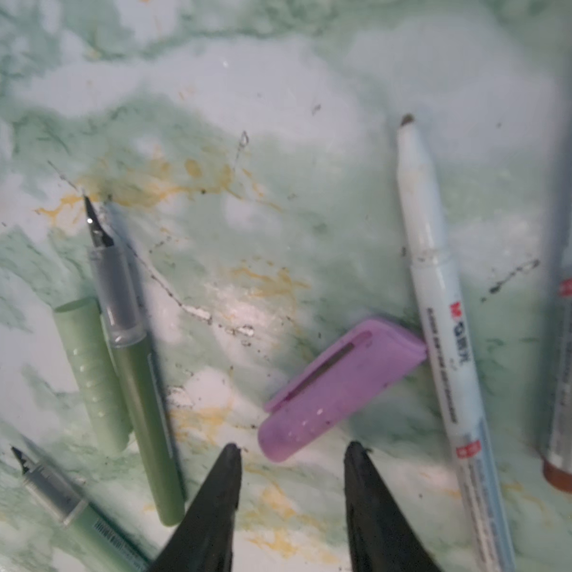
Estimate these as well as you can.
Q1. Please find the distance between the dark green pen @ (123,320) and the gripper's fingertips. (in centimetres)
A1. 6.7 cm.

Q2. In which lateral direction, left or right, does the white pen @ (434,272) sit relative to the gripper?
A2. Right.

